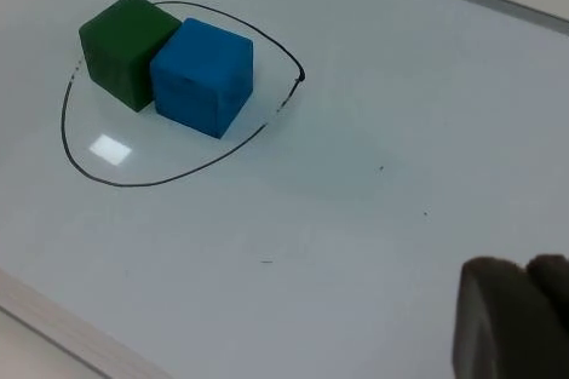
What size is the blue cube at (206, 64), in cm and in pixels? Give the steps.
True span ≈ 6.8 cm
Edges: (181, 124), (222, 29)
Span in the image = √((222 - 181)² + (124 - 29)²) = 103 px
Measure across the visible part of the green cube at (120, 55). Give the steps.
True span ≈ 6.7 cm
Edges: (101, 87), (153, 5)
Span in the image = √((153 - 101)² + (87 - 5)²) = 97 px
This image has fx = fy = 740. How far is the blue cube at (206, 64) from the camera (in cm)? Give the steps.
Depth = focal length × true span / span in the image = 740 × 6.8 / 103 = 48.9 cm
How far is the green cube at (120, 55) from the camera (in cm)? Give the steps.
Depth = focal length × true span / span in the image = 740 × 6.7 / 97 = 51.1 cm
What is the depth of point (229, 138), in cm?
48.7
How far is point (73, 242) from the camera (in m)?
0.434
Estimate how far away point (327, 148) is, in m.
0.483
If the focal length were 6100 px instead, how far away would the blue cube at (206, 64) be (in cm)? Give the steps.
Depth = focal length × true span / span in the image = 6100 × 6.8 / 103 = 402.7 cm
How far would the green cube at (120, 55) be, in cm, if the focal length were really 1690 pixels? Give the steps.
Depth = focal length × true span / span in the image = 1690 × 6.7 / 97 = 116.7 cm
